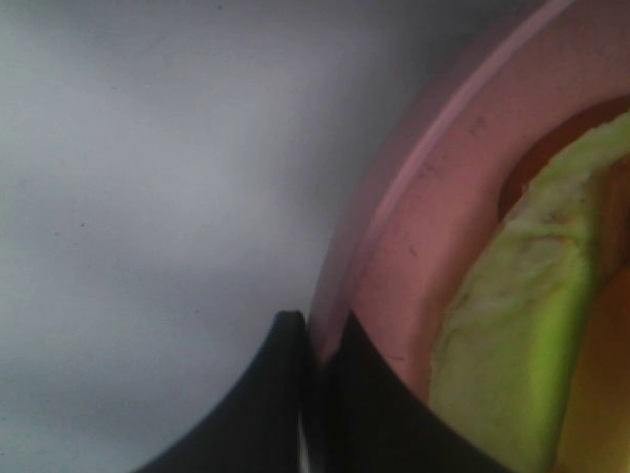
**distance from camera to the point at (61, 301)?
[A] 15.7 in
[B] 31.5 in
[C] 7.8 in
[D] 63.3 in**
C

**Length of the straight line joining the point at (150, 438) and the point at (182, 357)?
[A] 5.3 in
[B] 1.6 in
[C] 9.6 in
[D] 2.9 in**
B

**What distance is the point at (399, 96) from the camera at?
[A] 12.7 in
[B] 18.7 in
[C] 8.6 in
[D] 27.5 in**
C

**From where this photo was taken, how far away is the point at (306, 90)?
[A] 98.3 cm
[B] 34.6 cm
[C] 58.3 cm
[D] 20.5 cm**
D

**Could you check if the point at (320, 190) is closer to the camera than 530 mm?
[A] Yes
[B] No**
A

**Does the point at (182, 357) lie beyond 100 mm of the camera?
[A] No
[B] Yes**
B

